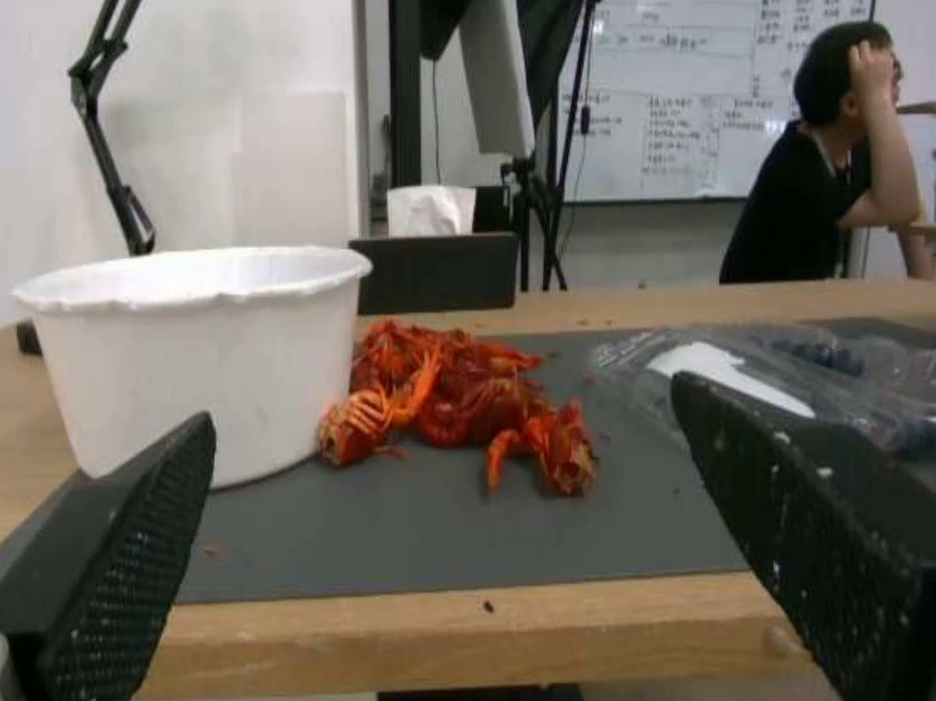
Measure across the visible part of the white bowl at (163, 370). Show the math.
Real size ≈ 17.9 cm
Opposite edges: (50, 378), (350, 359)
Size in pixels = sqrt((350 - 50)^2 + (378 - 359)^2) = 301 px
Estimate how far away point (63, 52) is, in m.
0.79
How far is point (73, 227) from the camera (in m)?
0.83
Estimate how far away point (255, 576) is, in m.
0.26
